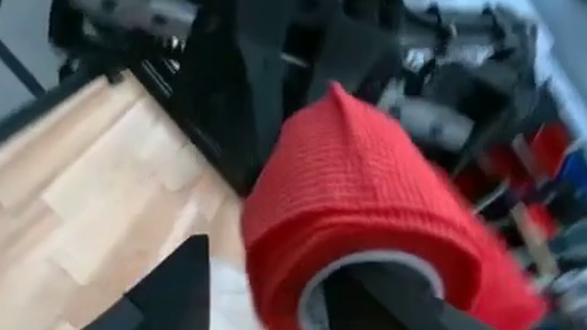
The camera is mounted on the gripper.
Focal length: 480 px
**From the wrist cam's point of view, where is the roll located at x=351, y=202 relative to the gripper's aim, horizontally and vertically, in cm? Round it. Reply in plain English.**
1 cm to the right and 2 cm up, then it's aligned.

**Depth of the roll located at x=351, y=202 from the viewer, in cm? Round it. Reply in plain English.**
It's about 9 cm away.

